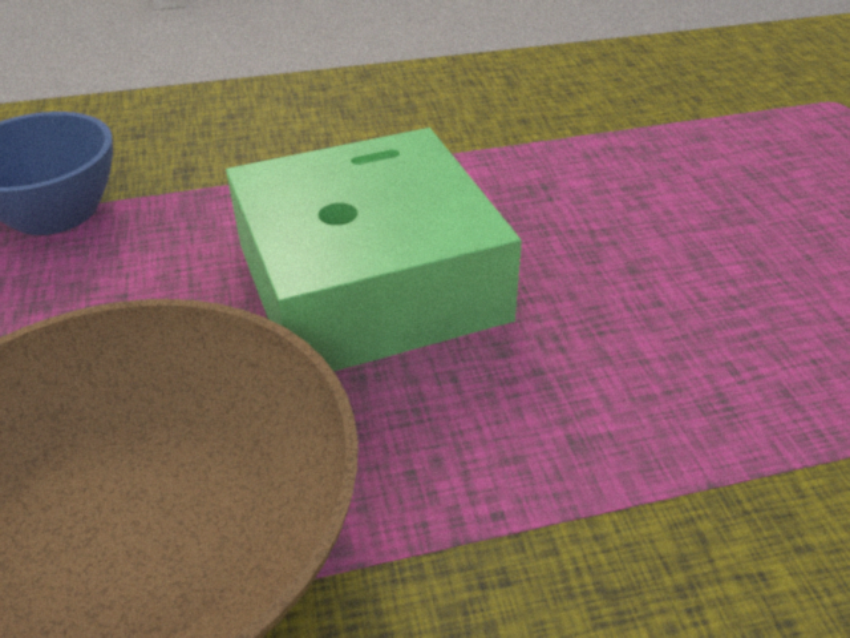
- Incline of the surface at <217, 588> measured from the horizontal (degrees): 0
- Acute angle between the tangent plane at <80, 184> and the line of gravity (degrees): 14
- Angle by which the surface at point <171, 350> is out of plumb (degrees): 43
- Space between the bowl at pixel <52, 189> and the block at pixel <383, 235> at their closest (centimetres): 7
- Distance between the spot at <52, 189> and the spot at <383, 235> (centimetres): 18
